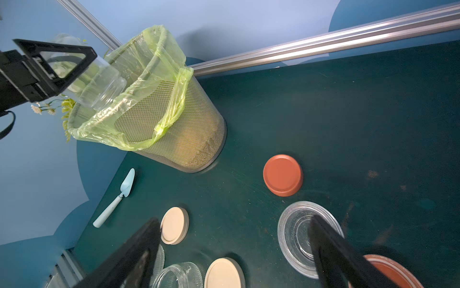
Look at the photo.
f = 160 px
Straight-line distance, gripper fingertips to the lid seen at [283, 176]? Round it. 28 cm
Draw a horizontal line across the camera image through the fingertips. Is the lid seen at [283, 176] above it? yes
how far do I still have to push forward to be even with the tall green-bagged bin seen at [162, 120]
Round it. 22 cm
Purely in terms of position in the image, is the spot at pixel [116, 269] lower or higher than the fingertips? lower
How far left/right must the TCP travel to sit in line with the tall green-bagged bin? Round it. left: 13 cm
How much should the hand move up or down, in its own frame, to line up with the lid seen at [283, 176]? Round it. down: 14 cm
